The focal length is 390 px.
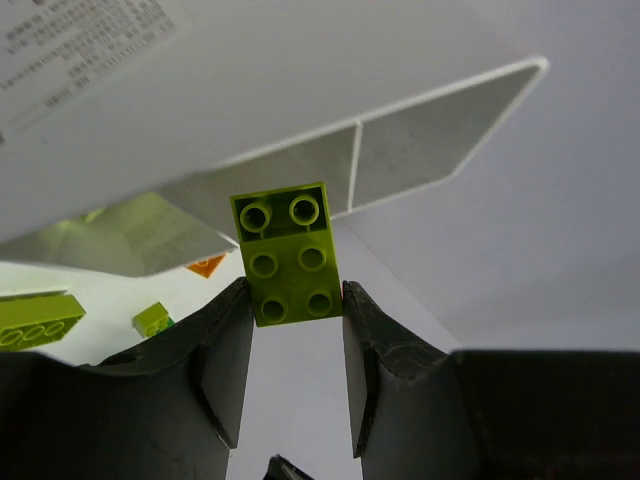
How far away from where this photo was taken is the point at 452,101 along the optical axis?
0.140 m

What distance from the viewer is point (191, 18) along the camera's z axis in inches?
4.12

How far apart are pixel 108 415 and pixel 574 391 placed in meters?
0.051

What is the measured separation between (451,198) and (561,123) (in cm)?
20.4

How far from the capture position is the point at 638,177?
323 mm

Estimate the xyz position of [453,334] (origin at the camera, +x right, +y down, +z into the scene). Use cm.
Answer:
(31.0, 20.0, 86.1)

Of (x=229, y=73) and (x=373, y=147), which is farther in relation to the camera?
(x=373, y=147)

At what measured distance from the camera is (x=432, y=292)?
0.797m

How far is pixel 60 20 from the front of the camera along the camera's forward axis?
0.108 m

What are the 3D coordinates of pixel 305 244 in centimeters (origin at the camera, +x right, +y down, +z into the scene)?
(-0.2, 0.0, 13.5)

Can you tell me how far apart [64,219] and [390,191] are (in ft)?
0.448

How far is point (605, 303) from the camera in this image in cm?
44.9

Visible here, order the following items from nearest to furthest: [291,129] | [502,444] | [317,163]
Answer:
[502,444]
[291,129]
[317,163]

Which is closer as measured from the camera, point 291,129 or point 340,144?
point 291,129

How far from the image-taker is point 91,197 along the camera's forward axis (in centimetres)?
9.7

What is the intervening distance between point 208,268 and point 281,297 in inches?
10.53

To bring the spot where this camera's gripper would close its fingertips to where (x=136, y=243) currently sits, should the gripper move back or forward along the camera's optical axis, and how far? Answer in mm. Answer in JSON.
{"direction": "forward", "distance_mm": 41}

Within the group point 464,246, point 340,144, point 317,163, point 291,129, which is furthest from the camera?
point 464,246

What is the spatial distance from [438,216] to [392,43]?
0.523 meters

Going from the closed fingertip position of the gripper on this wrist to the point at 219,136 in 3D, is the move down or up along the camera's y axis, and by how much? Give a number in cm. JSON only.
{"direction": "up", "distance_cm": 4.3}

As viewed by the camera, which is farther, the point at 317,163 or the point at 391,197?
the point at 391,197

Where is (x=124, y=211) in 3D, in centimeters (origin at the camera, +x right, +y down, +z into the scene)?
(-9.3, -1.6, 19.3)

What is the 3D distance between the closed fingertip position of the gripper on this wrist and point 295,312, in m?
0.013

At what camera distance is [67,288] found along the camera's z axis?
287mm

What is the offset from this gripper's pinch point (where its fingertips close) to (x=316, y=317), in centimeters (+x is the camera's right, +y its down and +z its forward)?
(0.7, 0.9, -1.1)

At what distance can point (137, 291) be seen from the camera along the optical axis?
15.16 inches

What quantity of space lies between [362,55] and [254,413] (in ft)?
2.644
